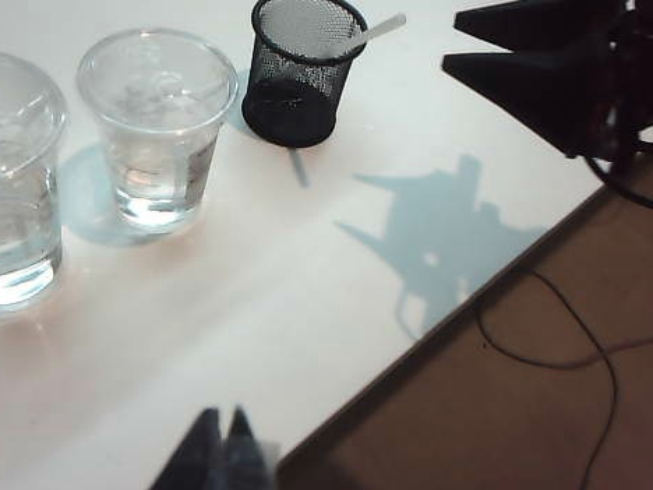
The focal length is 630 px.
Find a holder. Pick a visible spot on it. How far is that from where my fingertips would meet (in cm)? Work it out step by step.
Where the fingertips would meet: pixel (223, 434), depth ≈ 9.5 cm
Holder: pixel (296, 76), depth ≈ 47.5 cm
Ahead = object depth − fingertip depth = 47.5 − 9.5 = 38.0 cm
Right of the fingertips ≈ 1.8 cm
Down from the fingertips ≈ -11.6 cm
Total distance = √(ahead² + right² + down²) = √(38.0² + 1.8² + (-11.6)²) = 39.8 cm
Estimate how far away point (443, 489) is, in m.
1.10
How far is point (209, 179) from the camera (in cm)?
49.7
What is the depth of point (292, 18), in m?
0.51
